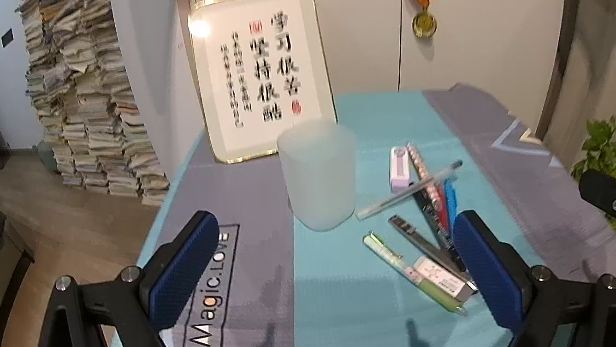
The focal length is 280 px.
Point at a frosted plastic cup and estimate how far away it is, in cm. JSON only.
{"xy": [317, 175], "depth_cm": 24.3}
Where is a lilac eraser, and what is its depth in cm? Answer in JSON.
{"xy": [400, 168], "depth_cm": 34.6}
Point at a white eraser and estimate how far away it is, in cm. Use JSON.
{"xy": [441, 275], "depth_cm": 21.8}
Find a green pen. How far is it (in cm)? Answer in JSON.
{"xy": [408, 270], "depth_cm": 23.1}
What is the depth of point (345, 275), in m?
0.239
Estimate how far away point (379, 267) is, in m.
0.244
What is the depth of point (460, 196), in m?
0.316
